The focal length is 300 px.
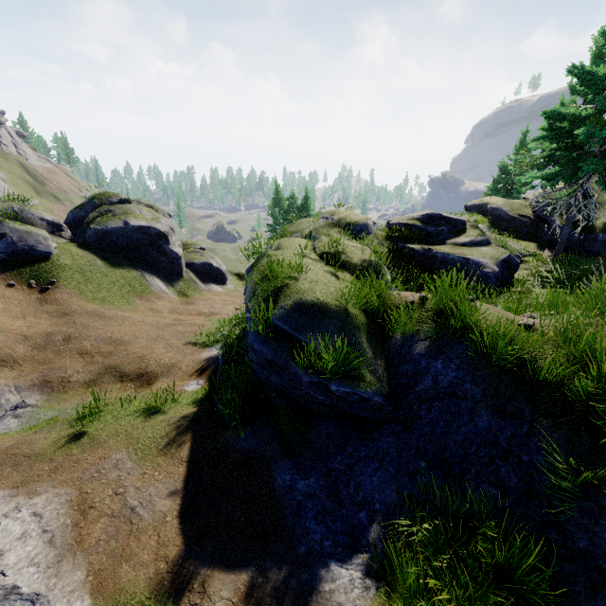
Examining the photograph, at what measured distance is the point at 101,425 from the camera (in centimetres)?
695

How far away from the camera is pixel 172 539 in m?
4.62

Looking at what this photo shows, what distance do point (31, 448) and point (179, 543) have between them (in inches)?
167

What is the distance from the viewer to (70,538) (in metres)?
4.64

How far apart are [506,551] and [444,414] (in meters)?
1.84

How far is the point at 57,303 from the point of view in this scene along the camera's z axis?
13.3 meters

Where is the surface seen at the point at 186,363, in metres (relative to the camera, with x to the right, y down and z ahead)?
(-3.98, 2.05, 10.32)

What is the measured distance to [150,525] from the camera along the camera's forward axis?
4.82 meters

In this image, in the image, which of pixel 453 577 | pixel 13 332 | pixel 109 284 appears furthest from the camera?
pixel 109 284

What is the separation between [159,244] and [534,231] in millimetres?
27714

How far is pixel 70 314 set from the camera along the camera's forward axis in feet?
42.6

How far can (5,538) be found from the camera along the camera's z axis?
4656 mm

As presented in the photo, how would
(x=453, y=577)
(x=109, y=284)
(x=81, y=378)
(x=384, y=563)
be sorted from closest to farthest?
(x=453, y=577) < (x=384, y=563) < (x=81, y=378) < (x=109, y=284)

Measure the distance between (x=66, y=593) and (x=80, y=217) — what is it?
1978 cm

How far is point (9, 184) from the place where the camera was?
2324 inches

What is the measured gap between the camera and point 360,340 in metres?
5.97

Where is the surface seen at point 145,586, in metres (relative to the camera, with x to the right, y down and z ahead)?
(-2.11, 3.79, 4.05)

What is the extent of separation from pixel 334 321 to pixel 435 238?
10.6 meters

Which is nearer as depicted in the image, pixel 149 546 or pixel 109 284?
pixel 149 546

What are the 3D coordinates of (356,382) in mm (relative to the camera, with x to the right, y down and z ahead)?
(977, 1443, 5531)

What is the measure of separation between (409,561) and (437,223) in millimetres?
13781

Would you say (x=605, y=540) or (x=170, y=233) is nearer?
(x=605, y=540)

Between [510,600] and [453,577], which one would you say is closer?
[510,600]
